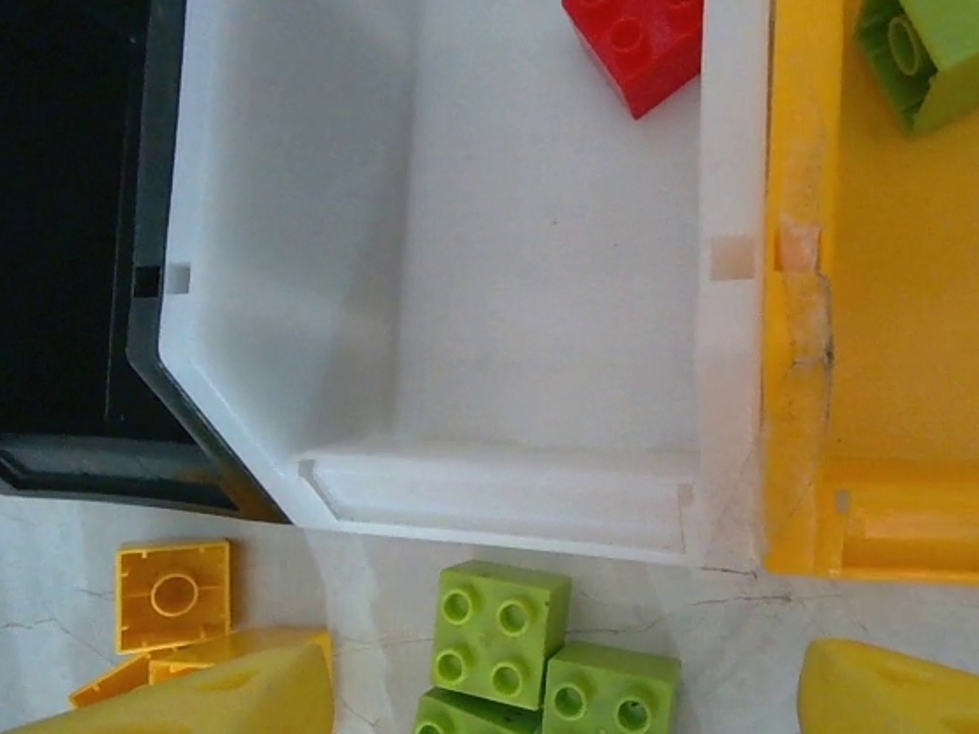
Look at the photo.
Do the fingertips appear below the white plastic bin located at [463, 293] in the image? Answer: Yes
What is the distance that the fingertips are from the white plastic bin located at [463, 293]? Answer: 5.5in
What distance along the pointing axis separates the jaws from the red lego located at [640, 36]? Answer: 5.1in
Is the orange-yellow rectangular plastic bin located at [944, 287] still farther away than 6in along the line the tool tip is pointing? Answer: No
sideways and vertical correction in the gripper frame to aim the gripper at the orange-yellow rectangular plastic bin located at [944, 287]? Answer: 3.6in to the right and 1.1in up
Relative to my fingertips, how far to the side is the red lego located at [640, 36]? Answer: 0.8in to the right
